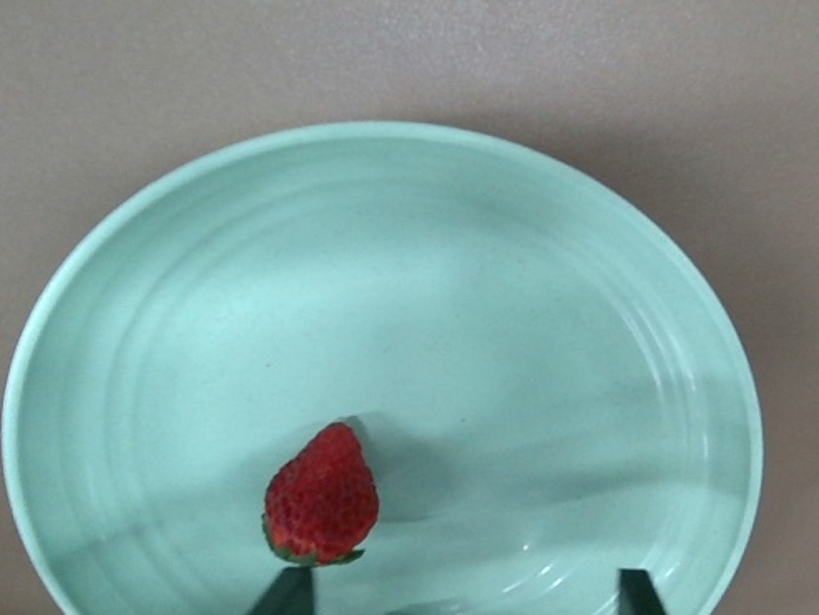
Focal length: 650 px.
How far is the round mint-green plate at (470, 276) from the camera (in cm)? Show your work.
Physical size ≈ 19.1 cm
Edge pixels: (2, 432), (761, 432)
Apparent size = 761 − 2 = 759 px
Distance = focal length × physical size / apparent size = 650 × 19.1 / 759 = 16.4 cm
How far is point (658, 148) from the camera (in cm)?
16.9
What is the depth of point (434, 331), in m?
0.179
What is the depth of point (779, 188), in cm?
17.5
